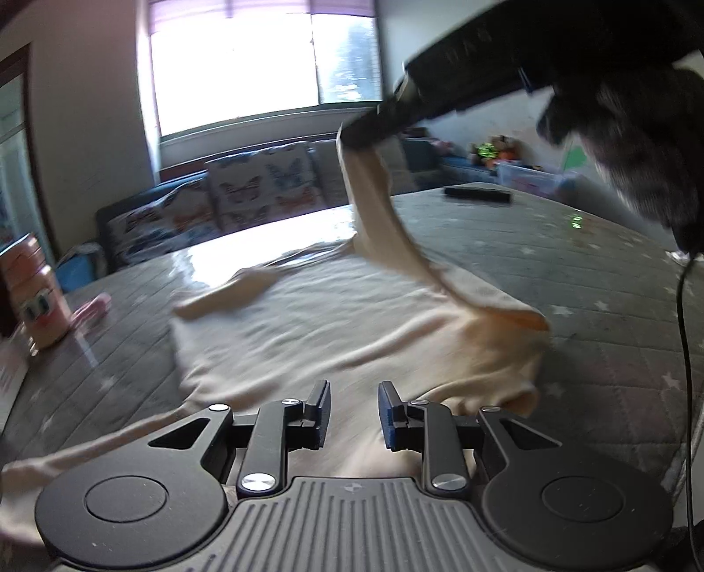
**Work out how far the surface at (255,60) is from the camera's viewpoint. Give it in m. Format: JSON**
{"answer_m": 2.05}

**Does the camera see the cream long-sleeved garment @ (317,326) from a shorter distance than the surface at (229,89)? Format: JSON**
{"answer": true}

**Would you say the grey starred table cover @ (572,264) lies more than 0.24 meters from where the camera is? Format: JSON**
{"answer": true}

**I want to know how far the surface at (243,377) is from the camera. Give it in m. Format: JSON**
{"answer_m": 0.24}

